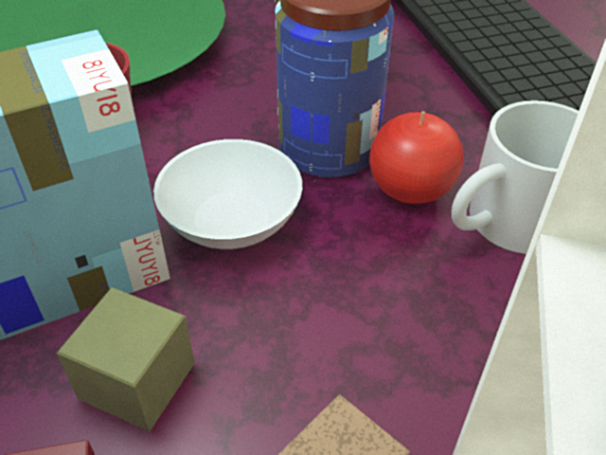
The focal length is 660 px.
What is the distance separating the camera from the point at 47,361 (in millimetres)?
417

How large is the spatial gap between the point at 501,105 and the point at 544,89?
0.05 m

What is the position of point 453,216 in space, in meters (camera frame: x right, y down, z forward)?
(0.103, -0.007, 0.456)

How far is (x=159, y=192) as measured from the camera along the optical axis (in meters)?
0.48

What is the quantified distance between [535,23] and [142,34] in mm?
407

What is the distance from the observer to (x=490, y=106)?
596mm

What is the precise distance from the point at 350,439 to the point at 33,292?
0.22 metres

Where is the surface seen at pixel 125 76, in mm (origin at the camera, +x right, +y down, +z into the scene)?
(-137, -117, 511)

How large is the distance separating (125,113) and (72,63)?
4.0 centimetres

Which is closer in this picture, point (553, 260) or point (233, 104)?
point (553, 260)

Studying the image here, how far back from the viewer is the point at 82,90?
342 millimetres

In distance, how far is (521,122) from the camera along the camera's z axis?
490mm

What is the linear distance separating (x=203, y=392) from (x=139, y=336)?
2.36 inches

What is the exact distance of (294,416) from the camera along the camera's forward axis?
0.39 m

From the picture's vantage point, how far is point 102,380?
36.0cm

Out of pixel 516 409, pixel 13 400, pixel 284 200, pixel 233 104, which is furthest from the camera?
pixel 233 104

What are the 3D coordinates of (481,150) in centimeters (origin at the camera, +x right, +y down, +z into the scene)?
(15.3, -6.6, 56.5)

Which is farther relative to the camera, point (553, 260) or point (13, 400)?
point (13, 400)

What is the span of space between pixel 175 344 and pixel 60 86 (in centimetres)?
15.4

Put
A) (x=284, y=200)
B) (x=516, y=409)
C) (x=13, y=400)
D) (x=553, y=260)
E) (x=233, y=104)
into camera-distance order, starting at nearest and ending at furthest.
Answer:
1. (x=553, y=260)
2. (x=516, y=409)
3. (x=13, y=400)
4. (x=284, y=200)
5. (x=233, y=104)

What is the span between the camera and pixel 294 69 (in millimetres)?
473

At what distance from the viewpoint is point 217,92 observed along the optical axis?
62.3 centimetres
